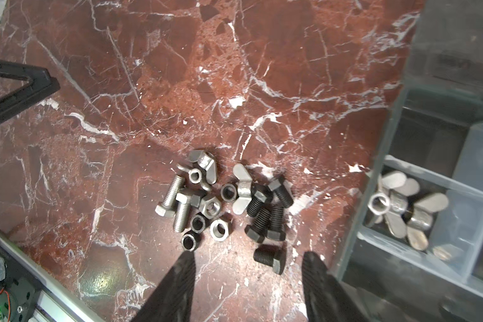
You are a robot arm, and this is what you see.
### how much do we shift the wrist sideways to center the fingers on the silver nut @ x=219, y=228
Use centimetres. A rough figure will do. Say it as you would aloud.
four centimetres to the left

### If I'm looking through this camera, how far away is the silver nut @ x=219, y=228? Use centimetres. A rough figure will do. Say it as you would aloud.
twenty-seven centimetres

